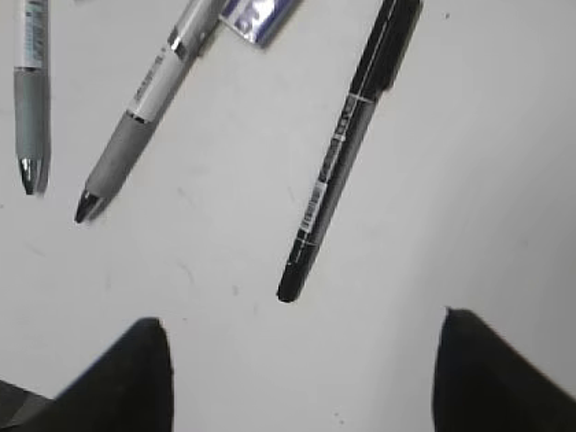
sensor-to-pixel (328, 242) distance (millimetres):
274
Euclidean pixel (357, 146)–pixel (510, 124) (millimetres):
59
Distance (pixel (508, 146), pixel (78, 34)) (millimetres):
184
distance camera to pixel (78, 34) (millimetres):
292
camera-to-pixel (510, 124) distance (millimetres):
255
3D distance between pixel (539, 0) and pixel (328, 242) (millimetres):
122
